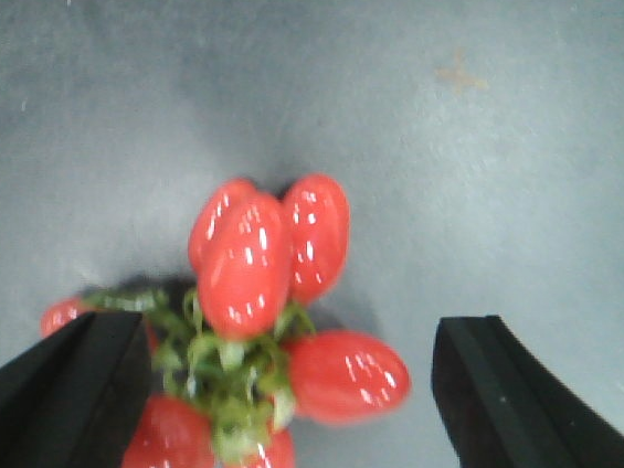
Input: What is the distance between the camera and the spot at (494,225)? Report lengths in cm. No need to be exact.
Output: 17 centimetres
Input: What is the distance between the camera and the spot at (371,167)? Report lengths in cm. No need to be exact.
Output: 16 centimetres
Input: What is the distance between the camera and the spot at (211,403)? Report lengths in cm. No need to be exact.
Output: 14 centimetres
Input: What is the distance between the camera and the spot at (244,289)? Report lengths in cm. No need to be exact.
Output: 12 centimetres
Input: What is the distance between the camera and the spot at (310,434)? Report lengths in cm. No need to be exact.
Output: 16 centimetres
